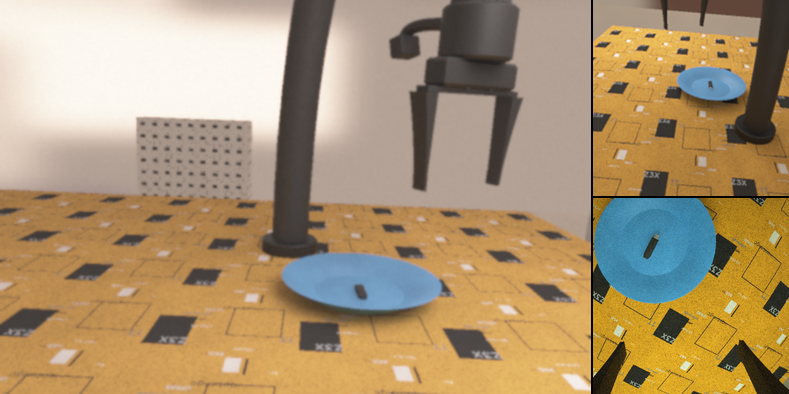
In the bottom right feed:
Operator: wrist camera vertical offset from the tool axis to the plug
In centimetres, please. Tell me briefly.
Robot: 8.8 centimetres up.
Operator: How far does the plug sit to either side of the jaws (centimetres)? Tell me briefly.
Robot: About 4.6 centimetres to the left.
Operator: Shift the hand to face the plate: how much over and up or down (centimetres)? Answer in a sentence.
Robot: Move 1.0 centimetres to the left and 8.5 centimetres up to align with the plate.
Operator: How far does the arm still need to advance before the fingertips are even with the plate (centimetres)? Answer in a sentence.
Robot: That'd be 14.9 centimetres.
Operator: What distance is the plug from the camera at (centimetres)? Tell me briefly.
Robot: Maybe 26.7 centimetres.
